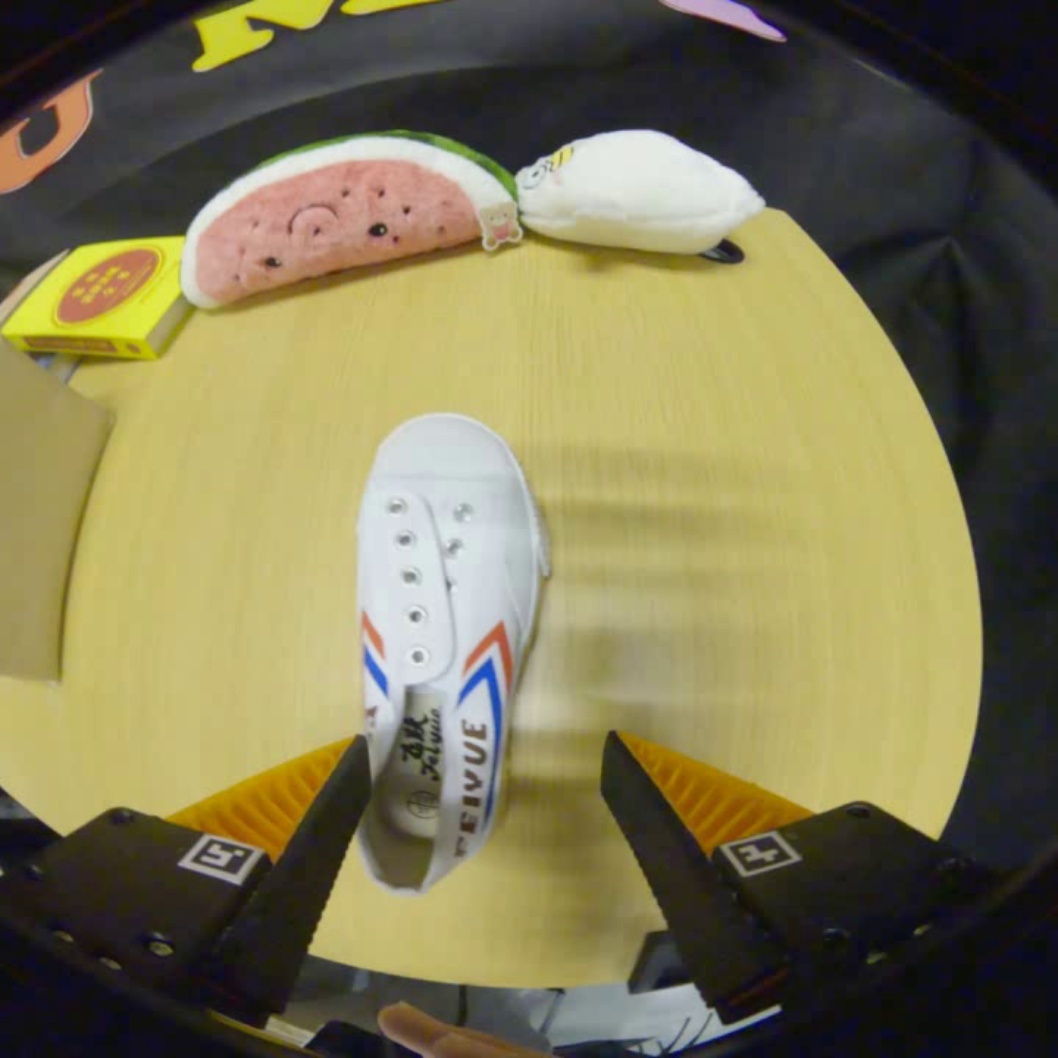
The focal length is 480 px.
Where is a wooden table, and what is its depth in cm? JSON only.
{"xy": [747, 559], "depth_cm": 21.7}
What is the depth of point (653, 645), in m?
0.21
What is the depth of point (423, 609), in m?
0.19
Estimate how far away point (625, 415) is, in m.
0.26
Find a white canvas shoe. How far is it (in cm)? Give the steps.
Position in the image: (443, 617)
Opposite edges: (358, 653), (526, 654)
Size in pixels = √((526 - 358)² + (654 - 653)²) = 168 px
Real size ≈ 6.9 cm
Distance from the camera = focal length · real size / size in pixels = 480 · 6.9 / 168 = 19.7 cm
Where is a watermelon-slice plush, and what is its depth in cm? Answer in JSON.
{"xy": [343, 213], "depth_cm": 25.9}
